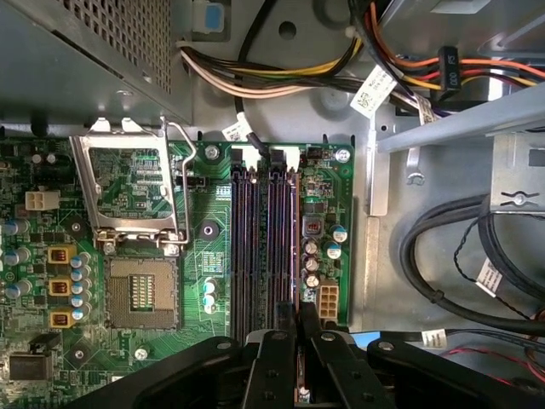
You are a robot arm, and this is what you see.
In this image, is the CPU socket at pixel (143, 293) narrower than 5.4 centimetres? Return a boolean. True
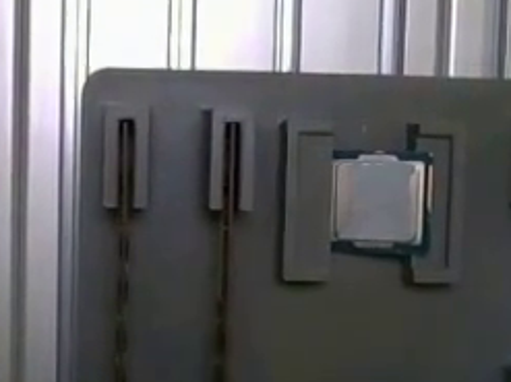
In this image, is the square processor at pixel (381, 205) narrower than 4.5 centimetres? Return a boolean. True
